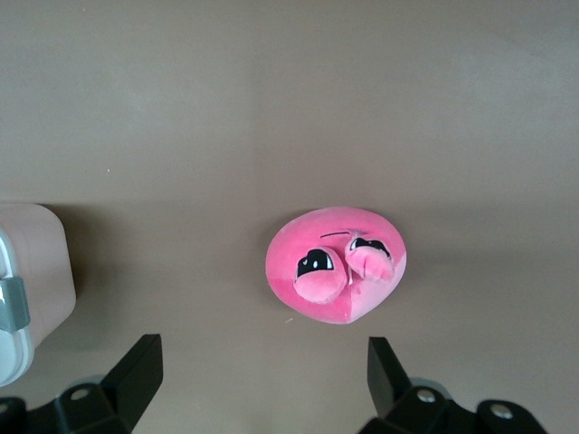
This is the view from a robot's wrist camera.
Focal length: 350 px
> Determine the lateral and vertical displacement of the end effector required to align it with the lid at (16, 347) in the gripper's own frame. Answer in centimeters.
It's 32.8 cm left and 13.1 cm down in the gripper's frame.
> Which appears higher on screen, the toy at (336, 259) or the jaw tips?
In the photo, the toy at (336, 259) appears higher than the jaw tips.
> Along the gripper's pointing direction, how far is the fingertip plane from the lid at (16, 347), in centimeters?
25.6 cm forward.
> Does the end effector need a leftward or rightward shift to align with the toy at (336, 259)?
right
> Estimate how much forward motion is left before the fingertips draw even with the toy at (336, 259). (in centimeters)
20.3 cm along the approach axis.
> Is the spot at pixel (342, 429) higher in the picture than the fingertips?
No.
